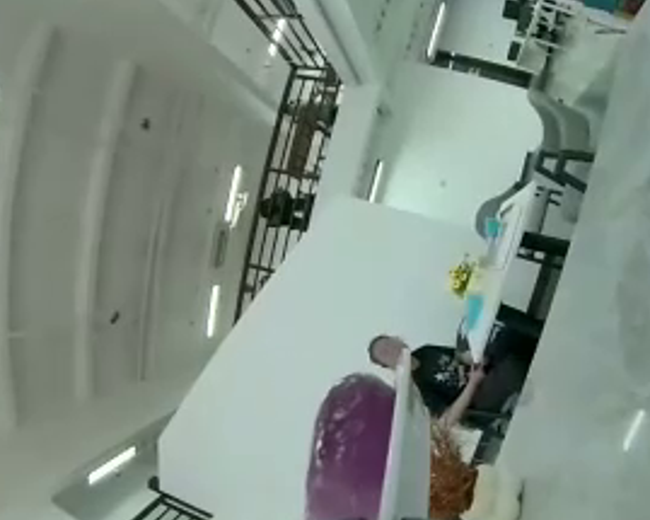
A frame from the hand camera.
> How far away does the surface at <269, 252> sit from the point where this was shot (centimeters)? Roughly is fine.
581 cm
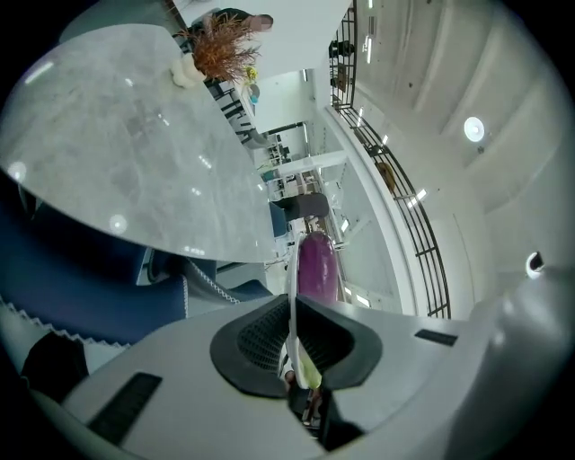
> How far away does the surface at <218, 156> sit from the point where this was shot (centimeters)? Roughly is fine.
46 cm
